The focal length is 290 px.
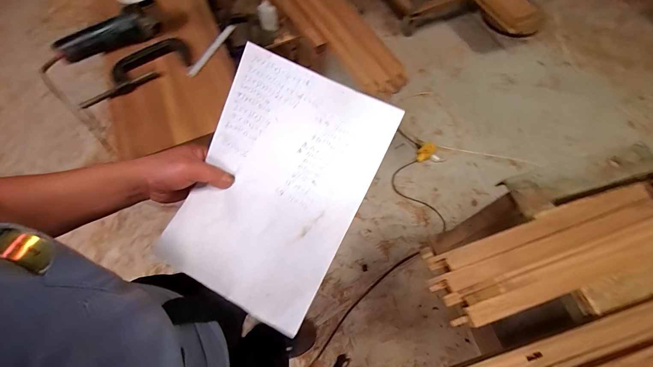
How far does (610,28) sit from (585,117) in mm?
841

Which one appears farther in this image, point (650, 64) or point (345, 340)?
point (650, 64)

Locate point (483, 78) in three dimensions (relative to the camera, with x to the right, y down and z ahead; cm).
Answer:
(95.9, -64.0, 175.3)

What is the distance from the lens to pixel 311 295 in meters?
0.333

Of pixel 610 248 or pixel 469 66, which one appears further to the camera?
pixel 469 66

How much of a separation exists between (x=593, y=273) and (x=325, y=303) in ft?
3.092

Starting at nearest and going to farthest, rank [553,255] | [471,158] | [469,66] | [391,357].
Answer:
1. [553,255]
2. [391,357]
3. [471,158]
4. [469,66]

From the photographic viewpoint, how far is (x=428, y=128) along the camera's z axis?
1581mm

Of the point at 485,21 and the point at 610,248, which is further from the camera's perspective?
the point at 485,21

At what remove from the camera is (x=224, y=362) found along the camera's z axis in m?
0.389

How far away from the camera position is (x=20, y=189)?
0.322 meters

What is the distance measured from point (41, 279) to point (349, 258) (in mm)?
1206

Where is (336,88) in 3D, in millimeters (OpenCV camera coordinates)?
(13, -118, 356)

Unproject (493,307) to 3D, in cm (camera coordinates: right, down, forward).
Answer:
(31.0, 23.0, 53.3)

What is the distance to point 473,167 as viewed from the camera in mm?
1501

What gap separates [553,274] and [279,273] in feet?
1.764

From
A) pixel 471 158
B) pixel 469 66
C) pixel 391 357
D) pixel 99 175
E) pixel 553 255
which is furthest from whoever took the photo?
pixel 469 66

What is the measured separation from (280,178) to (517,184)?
0.608 metres

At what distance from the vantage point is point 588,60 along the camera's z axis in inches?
72.72

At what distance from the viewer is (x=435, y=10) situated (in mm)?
1751

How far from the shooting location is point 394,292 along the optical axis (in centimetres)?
127.3

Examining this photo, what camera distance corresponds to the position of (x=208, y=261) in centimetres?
35.1

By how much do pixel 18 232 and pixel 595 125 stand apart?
87.12 inches
